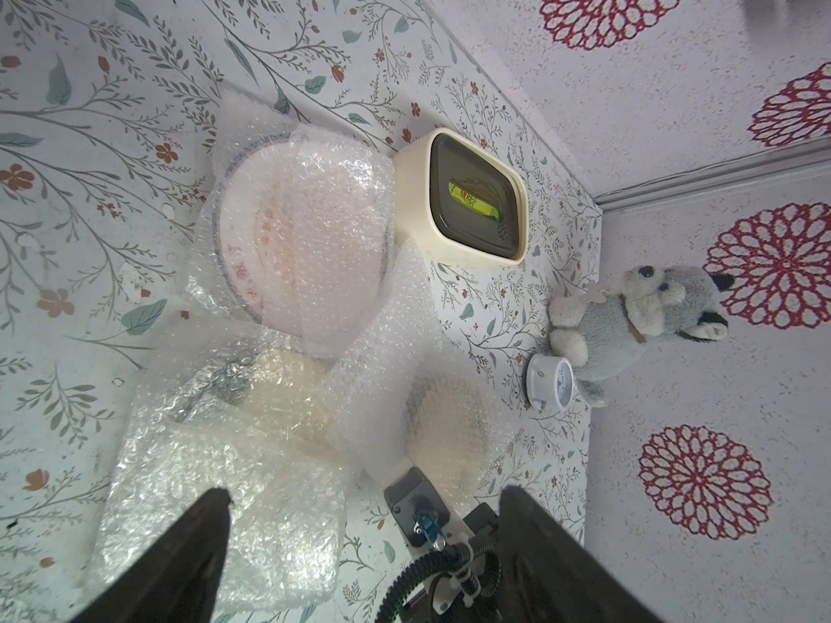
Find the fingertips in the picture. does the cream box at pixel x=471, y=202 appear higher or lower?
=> higher
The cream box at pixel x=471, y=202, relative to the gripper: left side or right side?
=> right
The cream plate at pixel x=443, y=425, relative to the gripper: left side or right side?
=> right
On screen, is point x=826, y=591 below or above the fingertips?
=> below
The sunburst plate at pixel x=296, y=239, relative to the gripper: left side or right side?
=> left
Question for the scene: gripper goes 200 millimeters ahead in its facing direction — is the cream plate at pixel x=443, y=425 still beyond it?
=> yes
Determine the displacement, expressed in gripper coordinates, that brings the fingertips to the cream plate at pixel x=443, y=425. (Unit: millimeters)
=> 86 millimeters right, then 228 millimeters down, then 260 millimeters forward
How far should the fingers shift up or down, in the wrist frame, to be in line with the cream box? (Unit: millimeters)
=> 4 millimeters up
